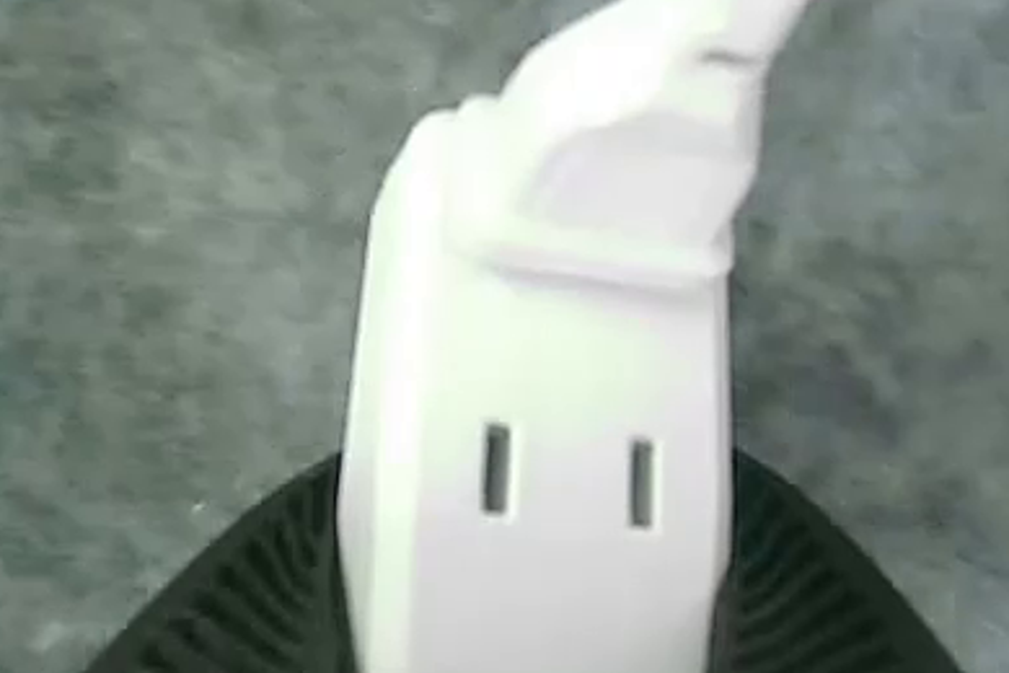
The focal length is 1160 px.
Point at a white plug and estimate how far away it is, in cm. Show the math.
Location: (539, 415)
Endpoints: (371, 229), (726, 303)
Size in the image = √((726 − 371)² + (303 − 229)²) = 363 px
Real size ≈ 3.4 cm
Distance from the camera = focal length × real size ÷ size in the image = 1160 × 3.4 ÷ 363 = 10.9 cm
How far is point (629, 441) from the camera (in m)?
0.101
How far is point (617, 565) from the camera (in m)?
0.097
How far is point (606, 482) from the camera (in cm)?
9.9
